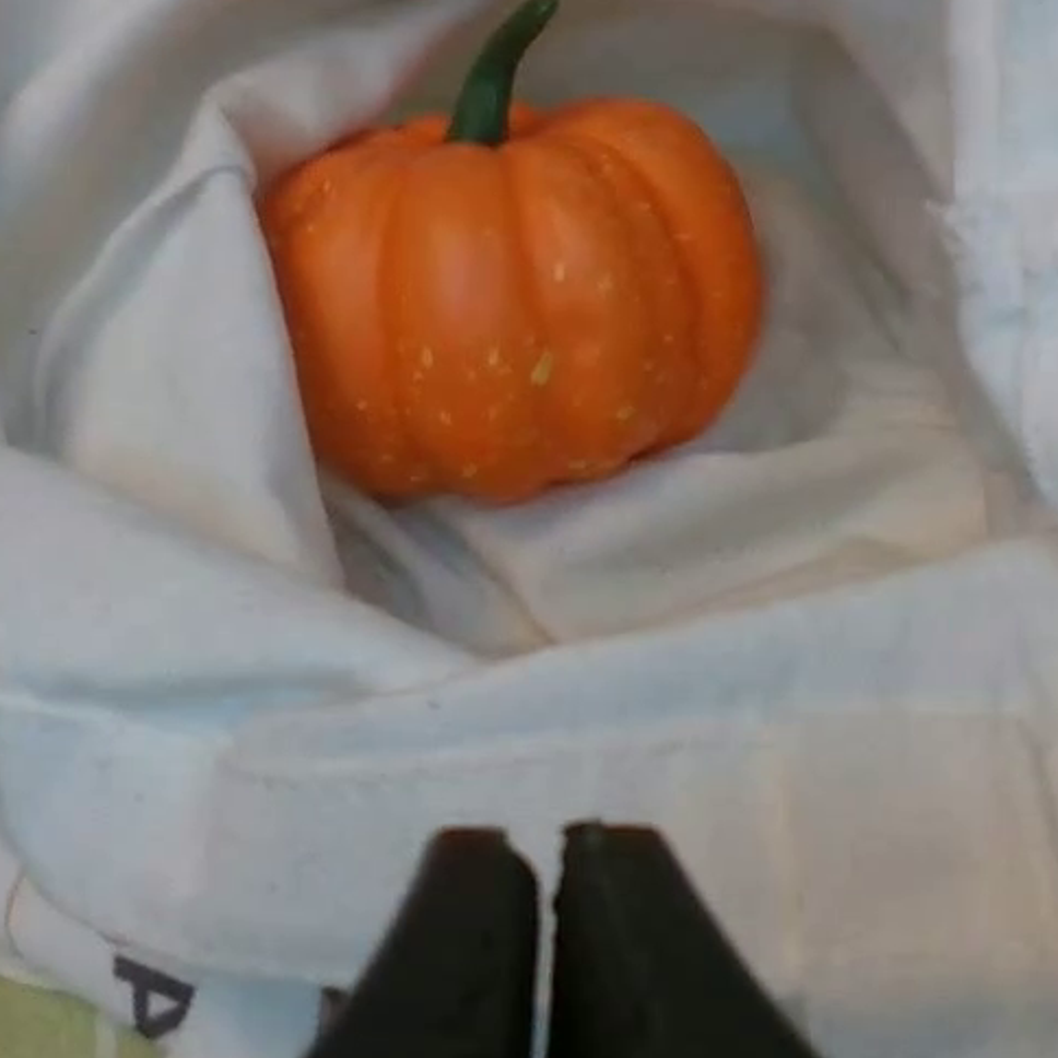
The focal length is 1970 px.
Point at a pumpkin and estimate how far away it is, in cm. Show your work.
Pixel: (512, 294)
Opposite edges: (396, 125), (627, 468)
Size in the image = √((627 − 396)² + (468 − 125)²) = 414 px
Actual size ≈ 6.5 cm
Depth = focal length × actual size / size in the image = 1970 × 6.5 / 414 = 30.9 cm
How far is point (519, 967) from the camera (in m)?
0.10
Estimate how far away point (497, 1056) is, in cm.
8.8
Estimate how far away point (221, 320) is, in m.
0.27
